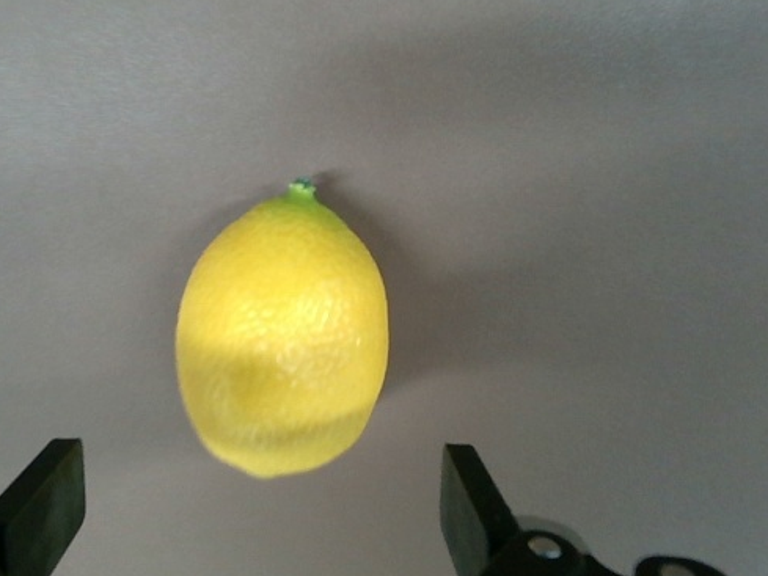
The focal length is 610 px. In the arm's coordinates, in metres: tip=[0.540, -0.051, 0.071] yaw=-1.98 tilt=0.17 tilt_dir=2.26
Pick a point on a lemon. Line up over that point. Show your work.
Lemon: pixel (281, 338)
Going straight down, the gripper lands at: (267, 457)
Gap right in the picture ≈ 0.005 m
Gap up in the picture ≈ 0.035 m
Picture right, in the arm's axes = (cos(yaw), sin(yaw)) = (cos(-1.98), sin(-1.98)) = (-0.398, -0.917)
Picture up, in the arm's axes = (-sin(yaw), cos(yaw)) = (0.917, -0.398)
Move = gap right * picture right + gap up * picture up = 0.005 * (-0.398, -0.917) + 0.035 * (0.917, -0.398) = (0.030, -0.019) m
Target = tip + move = (0.540, -0.051) + (0.030, -0.019) = (0.570, -0.070) m
Distance to move = sqrt(0.030^2 + (-0.019)^2) = 0.036 m
Lined up before moving (within 0.02 m)? 0.036 >= 0.02, so no
